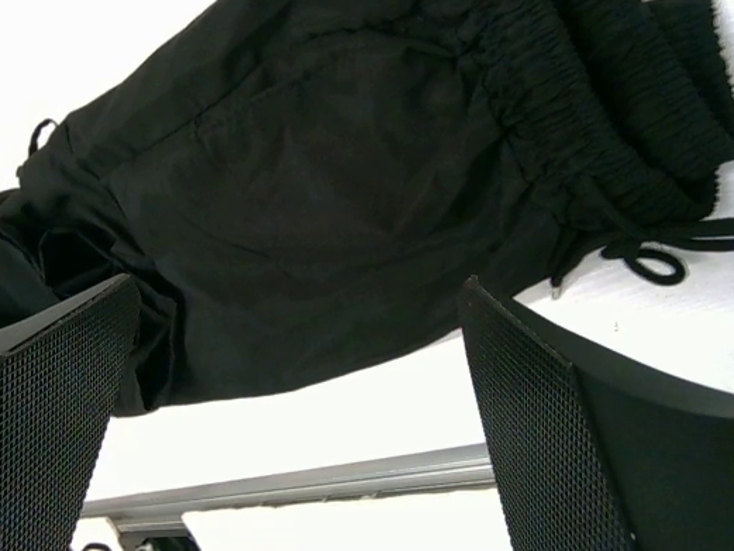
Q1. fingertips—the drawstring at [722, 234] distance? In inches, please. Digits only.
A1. 6.2

